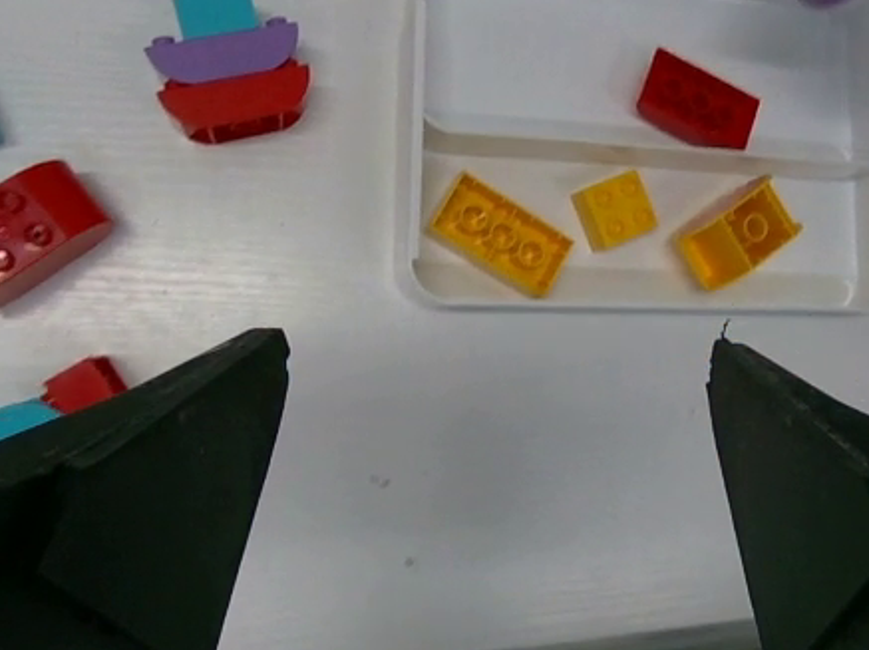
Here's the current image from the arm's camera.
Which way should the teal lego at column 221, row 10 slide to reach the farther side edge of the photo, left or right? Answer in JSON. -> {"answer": "right"}
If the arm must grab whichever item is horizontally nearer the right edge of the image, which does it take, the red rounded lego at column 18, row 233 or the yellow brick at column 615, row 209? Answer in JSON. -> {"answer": "the yellow brick"}
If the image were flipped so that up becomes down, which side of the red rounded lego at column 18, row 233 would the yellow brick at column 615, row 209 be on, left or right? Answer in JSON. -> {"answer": "right"}
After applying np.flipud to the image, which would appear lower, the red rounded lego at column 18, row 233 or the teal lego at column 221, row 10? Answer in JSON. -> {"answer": "the teal lego"}
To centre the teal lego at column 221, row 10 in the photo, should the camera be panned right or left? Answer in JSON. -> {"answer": "left"}
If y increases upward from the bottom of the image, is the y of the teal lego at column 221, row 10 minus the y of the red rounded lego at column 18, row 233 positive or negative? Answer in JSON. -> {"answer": "positive"}
